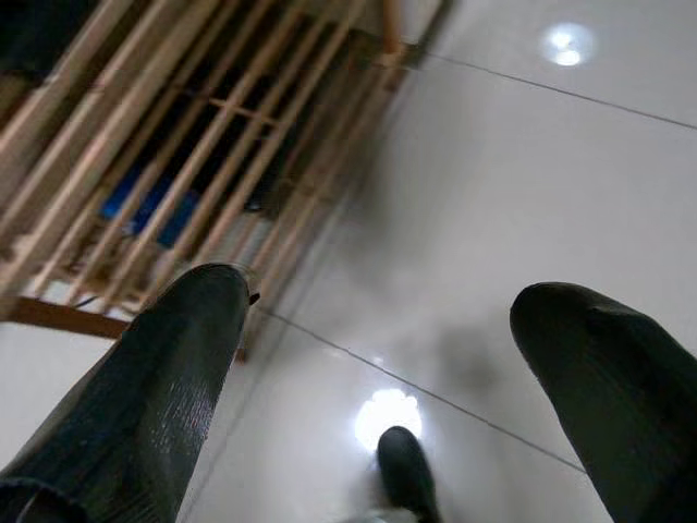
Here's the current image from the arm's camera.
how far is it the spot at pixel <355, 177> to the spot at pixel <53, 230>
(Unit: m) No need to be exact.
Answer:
0.53 meters
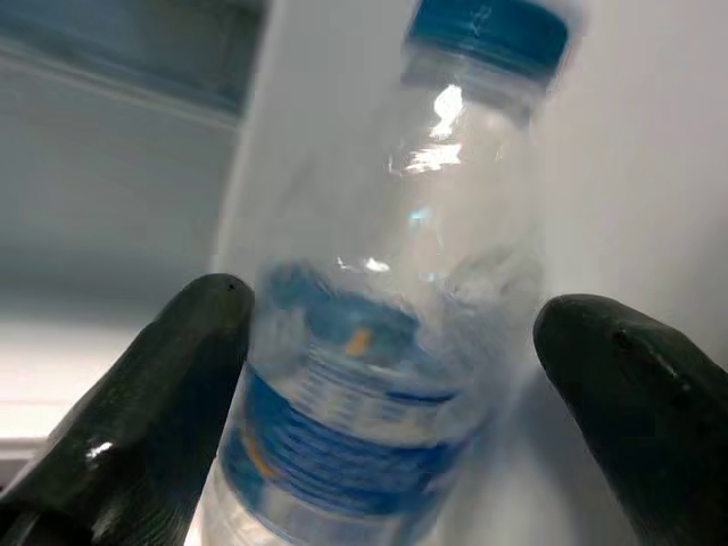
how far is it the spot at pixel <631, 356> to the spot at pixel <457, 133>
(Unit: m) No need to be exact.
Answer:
0.05 meters
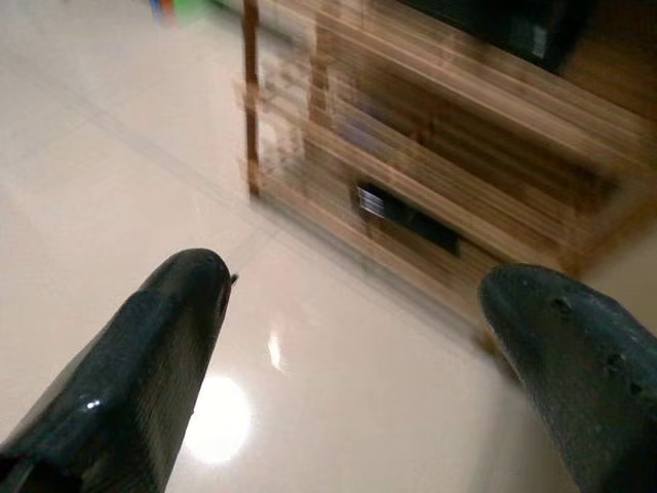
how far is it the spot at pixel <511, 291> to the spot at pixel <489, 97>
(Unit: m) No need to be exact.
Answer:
0.46 meters
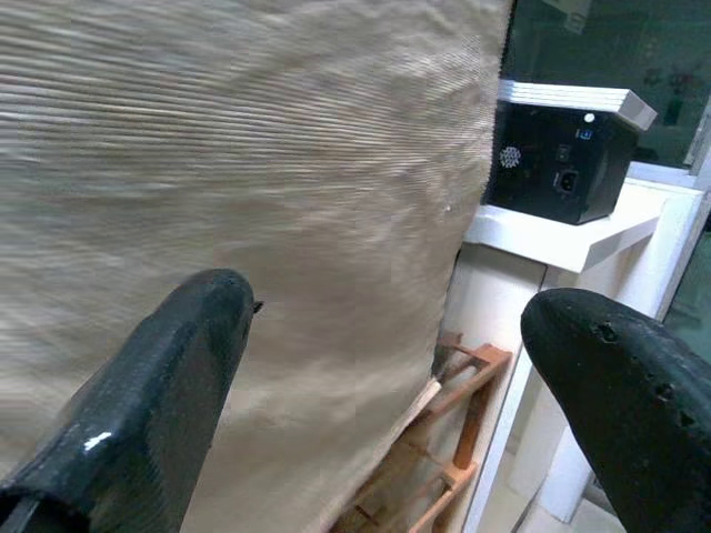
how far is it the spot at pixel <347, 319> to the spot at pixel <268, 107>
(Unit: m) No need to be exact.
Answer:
0.14 meters
